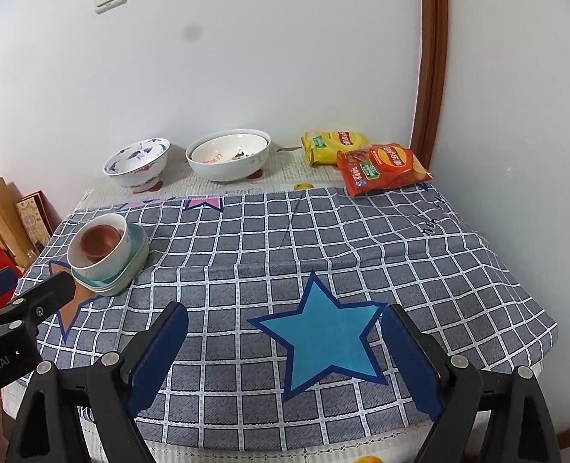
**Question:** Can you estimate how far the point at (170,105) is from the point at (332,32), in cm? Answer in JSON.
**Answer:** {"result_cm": 44.5}

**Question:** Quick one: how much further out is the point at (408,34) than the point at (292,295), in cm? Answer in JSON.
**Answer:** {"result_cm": 14.8}

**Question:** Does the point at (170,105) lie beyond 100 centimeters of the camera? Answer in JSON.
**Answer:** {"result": false}

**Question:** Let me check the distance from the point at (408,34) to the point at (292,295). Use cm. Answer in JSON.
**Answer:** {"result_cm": 70.3}

